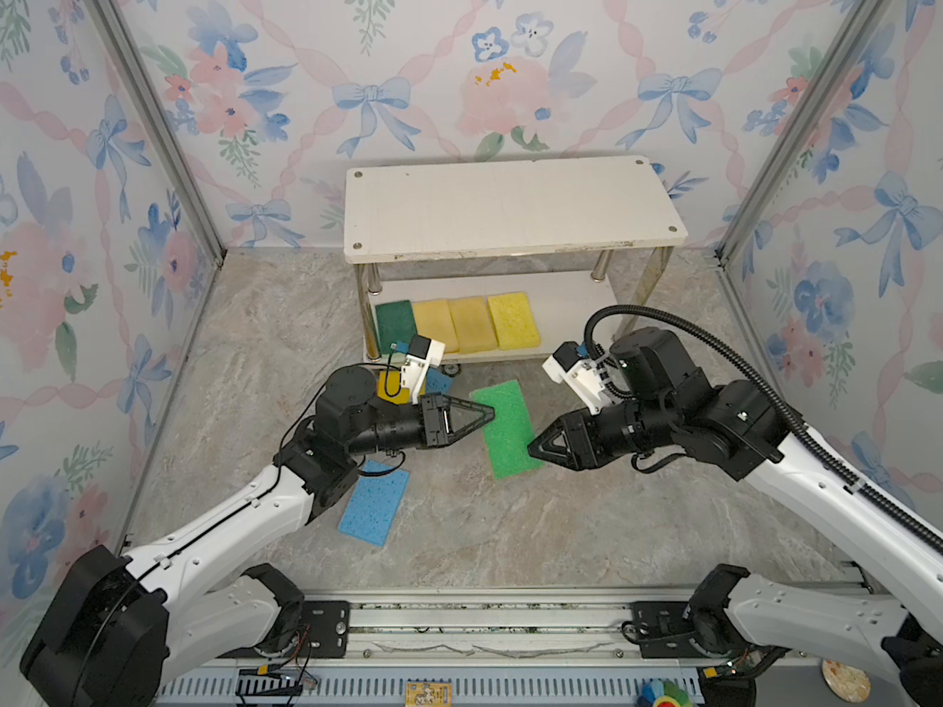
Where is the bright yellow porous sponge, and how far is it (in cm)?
(515, 326), 100.3 cm
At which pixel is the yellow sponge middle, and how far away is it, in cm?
(474, 332), 99.0 cm
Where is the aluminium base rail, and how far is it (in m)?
(492, 650), 0.742 m
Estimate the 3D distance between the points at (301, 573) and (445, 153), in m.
0.79
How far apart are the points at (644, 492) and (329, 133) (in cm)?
86.3
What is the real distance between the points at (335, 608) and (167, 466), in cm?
38.1
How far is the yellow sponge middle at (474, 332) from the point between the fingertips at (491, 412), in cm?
29.7
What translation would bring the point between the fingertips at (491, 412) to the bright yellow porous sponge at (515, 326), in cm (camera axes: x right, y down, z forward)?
7.2, -10.3, 29.6
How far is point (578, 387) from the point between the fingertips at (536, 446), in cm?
10.7
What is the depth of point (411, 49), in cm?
92.4
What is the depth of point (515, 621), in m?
0.77
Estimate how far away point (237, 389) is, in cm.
100.2
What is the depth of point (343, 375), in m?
0.61
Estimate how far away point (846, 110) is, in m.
0.91
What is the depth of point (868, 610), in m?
0.52
